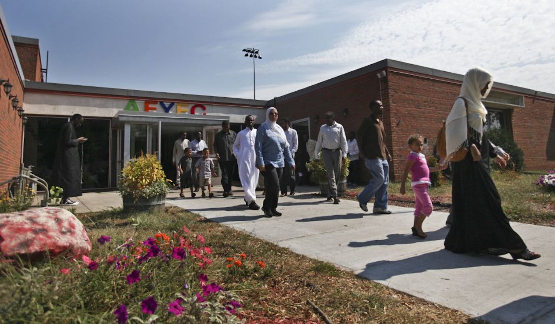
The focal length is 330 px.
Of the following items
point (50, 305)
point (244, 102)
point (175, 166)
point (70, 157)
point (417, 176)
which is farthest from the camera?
point (244, 102)

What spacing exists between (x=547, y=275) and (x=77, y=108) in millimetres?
13702

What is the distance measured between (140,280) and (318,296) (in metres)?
1.20

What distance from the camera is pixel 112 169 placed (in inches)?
510

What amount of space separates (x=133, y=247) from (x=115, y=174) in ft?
38.1

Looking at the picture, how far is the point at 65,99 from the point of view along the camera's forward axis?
470 inches

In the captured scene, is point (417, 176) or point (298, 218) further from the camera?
point (298, 218)

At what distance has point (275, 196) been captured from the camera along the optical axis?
5531 millimetres

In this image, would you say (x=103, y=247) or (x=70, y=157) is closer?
(x=103, y=247)

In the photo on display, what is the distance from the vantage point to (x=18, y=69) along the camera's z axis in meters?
9.57

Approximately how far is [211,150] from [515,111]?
14554 mm

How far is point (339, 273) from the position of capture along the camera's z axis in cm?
281

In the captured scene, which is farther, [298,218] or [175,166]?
[175,166]

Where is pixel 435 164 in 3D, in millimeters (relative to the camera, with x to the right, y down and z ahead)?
(4701, 87, 9875)

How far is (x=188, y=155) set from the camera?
9180 mm

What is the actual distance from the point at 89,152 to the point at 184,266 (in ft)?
40.2

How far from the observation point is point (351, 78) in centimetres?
1163

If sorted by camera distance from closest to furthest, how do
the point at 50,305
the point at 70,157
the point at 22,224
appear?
1. the point at 50,305
2. the point at 22,224
3. the point at 70,157

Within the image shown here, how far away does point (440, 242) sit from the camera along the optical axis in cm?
381

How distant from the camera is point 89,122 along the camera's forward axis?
12609 millimetres

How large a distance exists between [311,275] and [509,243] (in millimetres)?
1904

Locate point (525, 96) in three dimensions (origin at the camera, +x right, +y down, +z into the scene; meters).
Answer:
(12.39, -3.28, 16.52)

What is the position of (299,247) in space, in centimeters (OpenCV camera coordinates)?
(24, 95, 369)
